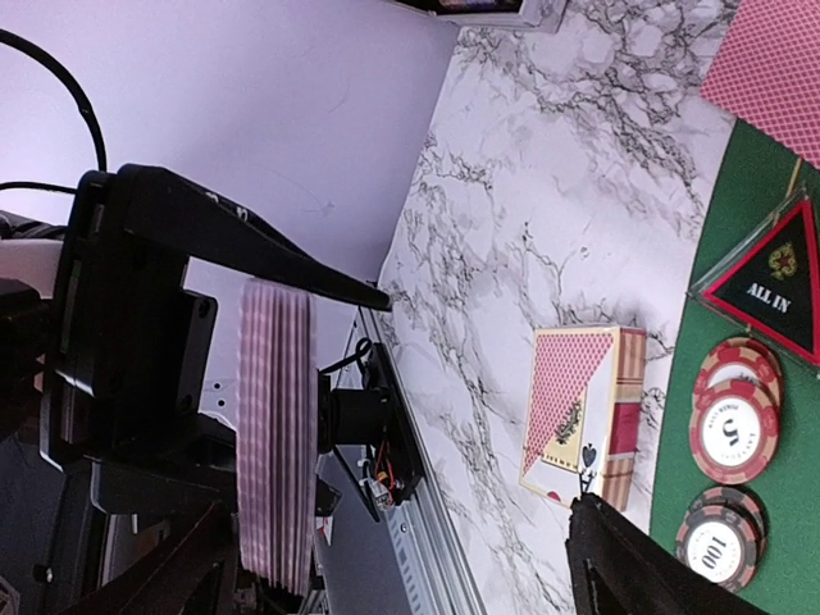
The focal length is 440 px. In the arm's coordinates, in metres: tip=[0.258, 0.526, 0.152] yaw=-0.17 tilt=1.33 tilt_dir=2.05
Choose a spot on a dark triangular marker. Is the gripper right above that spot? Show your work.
Dark triangular marker: pixel (764, 285)
Where the gripper would land: (706, 479)
Offset right in the image ≈ 0.046 m
Offset up in the image ≈ 0.065 m
Image right, in the arm's axes = (cos(yaw), sin(yaw)) = (cos(-0.17), sin(-0.17)) = (0.986, -0.169)
Image up, in the arm's axes = (-sin(yaw), cos(yaw)) = (0.169, 0.986)
Move = offset right * image right + offset up * image up = 0.046 * (0.986, -0.169) + 0.065 * (0.169, 0.986) = (0.056, 0.056) m
Goal = tip + move = (0.258, 0.526) + (0.056, 0.056) = (0.314, 0.582) m
Length of the move = sqrt(0.056^2 + 0.056^2) = 0.079 m
Lined up (within 0.02 m)? 0.079 >= 0.02, so no
